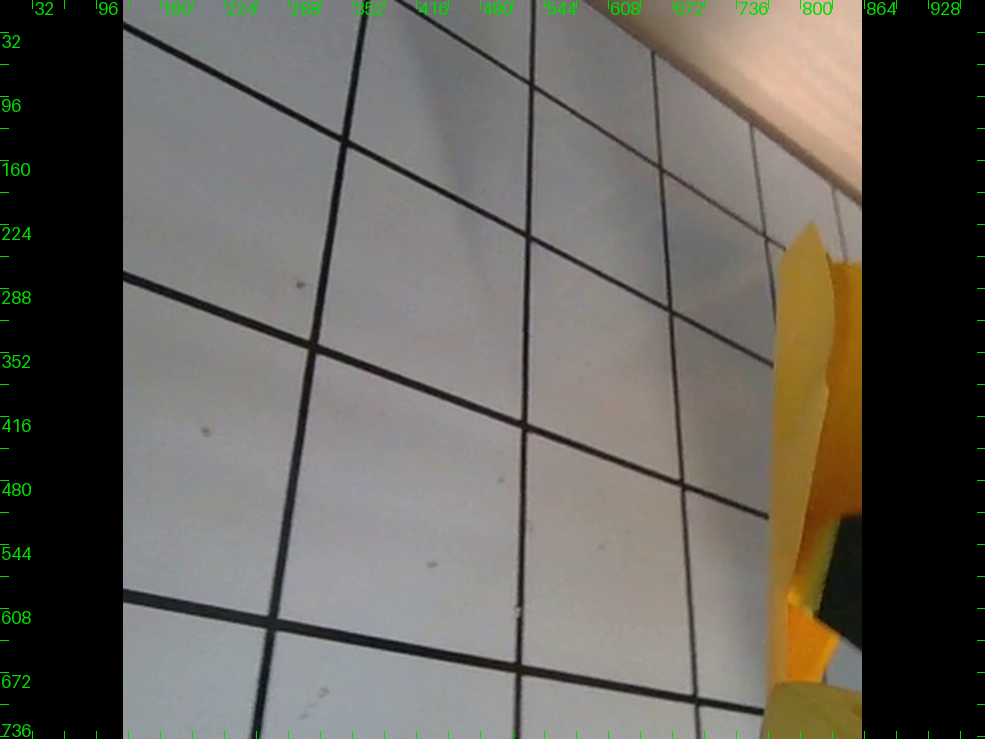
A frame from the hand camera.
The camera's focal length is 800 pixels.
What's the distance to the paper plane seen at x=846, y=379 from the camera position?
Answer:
0.261 metres.
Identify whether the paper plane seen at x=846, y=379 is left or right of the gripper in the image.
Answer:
Right for the paper plane seen at x=846, y=379.
